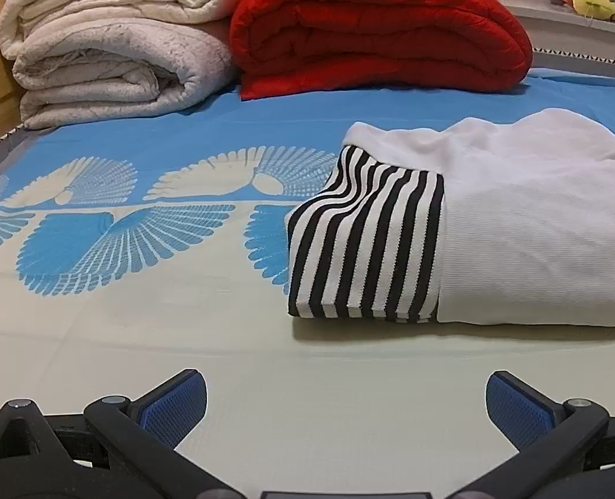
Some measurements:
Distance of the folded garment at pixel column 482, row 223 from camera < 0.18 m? No
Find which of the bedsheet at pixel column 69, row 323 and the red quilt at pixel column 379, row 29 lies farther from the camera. The red quilt
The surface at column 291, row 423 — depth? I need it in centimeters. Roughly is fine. 24 cm
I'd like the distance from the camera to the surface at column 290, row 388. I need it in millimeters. 262 mm
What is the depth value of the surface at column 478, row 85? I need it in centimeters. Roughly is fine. 74 cm
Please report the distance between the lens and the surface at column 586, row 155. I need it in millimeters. 316 mm
